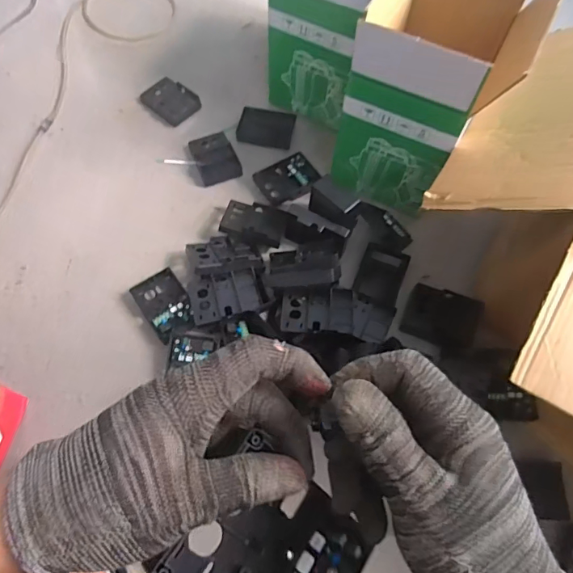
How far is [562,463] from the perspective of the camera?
733 mm

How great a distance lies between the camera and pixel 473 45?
2.922 ft

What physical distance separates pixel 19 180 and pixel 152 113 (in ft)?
1.054

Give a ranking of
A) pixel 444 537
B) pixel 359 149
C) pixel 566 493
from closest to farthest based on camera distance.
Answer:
pixel 444 537 → pixel 566 493 → pixel 359 149

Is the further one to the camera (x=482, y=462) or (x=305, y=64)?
(x=305, y=64)

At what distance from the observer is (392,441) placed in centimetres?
21.5

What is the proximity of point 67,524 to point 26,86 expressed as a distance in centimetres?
113.8

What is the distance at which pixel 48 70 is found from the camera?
1080mm

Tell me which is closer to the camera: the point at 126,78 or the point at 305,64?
the point at 305,64

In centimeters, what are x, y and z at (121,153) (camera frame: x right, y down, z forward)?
(-36.8, -29.6, 102.8)

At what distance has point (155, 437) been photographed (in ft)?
0.686

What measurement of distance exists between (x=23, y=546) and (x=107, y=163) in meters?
0.948

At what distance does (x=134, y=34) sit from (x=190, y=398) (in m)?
1.201

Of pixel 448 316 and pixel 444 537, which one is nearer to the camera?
pixel 444 537

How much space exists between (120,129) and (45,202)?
9.57 inches

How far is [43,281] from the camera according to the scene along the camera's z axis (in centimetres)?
87.8

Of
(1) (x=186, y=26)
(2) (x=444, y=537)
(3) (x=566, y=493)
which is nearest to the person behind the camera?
(2) (x=444, y=537)

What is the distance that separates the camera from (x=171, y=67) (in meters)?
1.123

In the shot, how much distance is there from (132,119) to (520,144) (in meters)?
0.812

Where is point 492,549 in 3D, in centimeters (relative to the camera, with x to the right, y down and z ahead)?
(9.1, 11.6, 20.1)

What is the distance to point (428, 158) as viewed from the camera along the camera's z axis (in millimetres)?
808

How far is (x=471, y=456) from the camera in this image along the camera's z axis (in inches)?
8.45

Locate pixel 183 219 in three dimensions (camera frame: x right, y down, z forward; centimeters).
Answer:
(-21.0, -13.7, 94.1)
